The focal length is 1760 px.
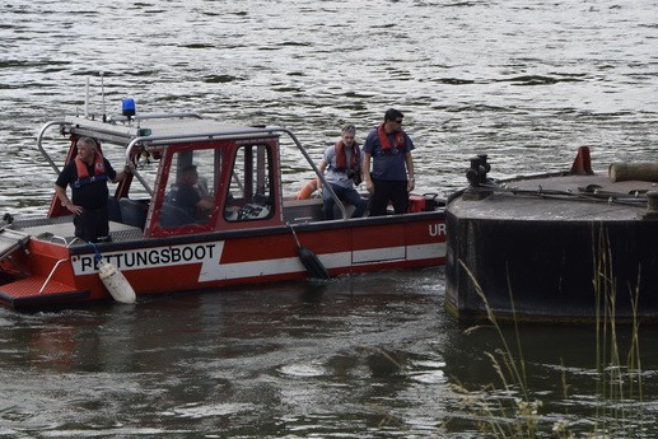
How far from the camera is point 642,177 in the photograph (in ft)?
62.0

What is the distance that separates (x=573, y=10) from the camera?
5067 centimetres

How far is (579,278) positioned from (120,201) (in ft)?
18.5

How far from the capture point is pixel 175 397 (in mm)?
16209

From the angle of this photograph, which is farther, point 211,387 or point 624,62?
point 624,62

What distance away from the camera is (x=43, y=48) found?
1686 inches

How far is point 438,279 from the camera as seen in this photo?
66.7 feet

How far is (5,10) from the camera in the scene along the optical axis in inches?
2005

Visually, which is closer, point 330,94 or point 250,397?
point 250,397

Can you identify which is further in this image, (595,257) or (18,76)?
(18,76)

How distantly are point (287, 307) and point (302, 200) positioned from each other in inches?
97.9

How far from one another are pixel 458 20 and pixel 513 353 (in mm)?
31647

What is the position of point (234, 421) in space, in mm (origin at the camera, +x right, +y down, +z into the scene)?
(-813, 1754, 15440)

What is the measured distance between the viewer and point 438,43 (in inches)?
1701

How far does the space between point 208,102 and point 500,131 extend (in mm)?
7015

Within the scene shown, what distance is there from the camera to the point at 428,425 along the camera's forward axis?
1521 centimetres

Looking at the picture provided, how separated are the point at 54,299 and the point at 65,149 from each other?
11808 mm

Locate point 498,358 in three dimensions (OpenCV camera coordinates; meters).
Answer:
(1.67, 1.37, 17.38)

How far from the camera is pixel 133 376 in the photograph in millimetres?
16930

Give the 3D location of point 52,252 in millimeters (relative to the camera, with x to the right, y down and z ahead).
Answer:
(-2990, 354, 19336)

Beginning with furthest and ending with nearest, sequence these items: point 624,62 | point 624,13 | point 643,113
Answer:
point 624,13, point 624,62, point 643,113

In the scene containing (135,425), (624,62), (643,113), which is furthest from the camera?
(624,62)

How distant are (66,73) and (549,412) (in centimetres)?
2495
